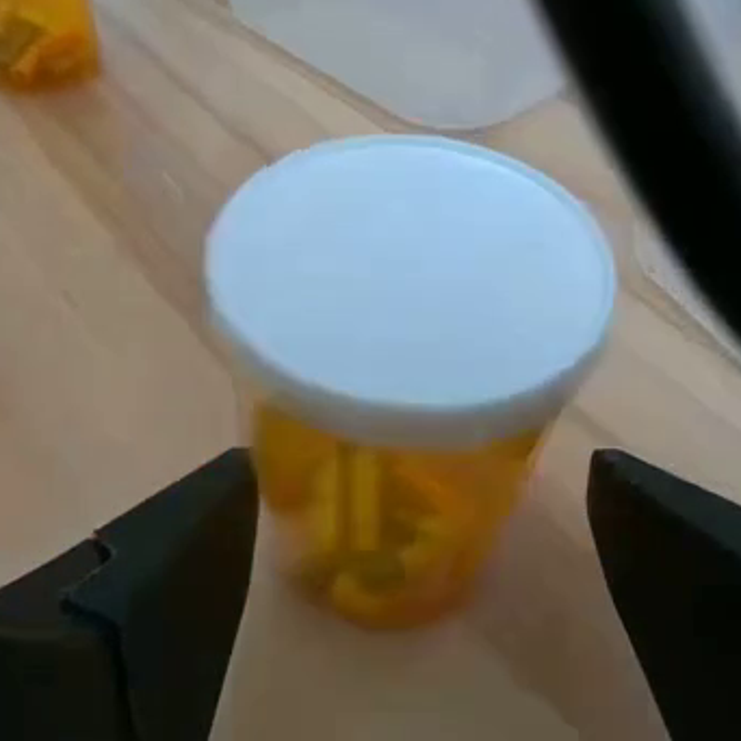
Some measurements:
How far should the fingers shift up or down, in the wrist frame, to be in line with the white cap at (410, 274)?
Up 4 centimeters
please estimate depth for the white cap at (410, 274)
Roughly 8 centimeters
